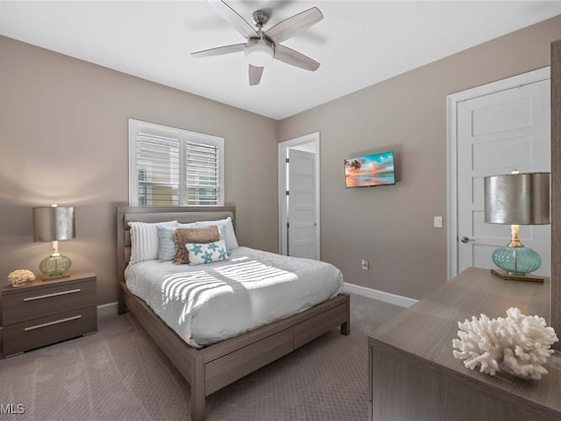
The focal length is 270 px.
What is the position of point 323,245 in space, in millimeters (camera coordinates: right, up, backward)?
(678, -562, -4291)

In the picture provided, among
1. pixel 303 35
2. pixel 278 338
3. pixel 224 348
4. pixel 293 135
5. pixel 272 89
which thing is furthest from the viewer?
pixel 293 135

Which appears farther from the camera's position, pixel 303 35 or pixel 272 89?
pixel 272 89

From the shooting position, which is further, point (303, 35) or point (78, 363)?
point (303, 35)

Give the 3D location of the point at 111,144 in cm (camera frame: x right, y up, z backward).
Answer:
(-201, 79, -314)

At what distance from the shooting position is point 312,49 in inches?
111

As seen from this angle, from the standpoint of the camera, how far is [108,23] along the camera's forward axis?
2.36 metres

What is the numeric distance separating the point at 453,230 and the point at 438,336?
235cm

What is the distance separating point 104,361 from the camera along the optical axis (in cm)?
217

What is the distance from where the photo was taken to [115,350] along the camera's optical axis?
2340 mm

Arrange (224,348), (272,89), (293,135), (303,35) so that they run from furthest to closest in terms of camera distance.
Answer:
(293,135), (272,89), (303,35), (224,348)

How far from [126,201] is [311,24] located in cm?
277

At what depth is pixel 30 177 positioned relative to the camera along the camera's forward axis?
262 centimetres

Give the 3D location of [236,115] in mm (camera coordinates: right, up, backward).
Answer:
(-733, 1545, -4368)

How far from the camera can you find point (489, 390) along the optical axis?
77 cm

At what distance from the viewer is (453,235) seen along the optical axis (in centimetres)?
300

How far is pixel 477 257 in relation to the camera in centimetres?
287

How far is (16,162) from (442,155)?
4.42 m

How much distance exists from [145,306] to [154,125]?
2293 mm

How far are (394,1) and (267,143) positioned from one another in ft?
9.59

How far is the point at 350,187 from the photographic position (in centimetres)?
388

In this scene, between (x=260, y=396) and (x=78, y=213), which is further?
(x=78, y=213)

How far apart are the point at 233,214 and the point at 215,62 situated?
210 cm
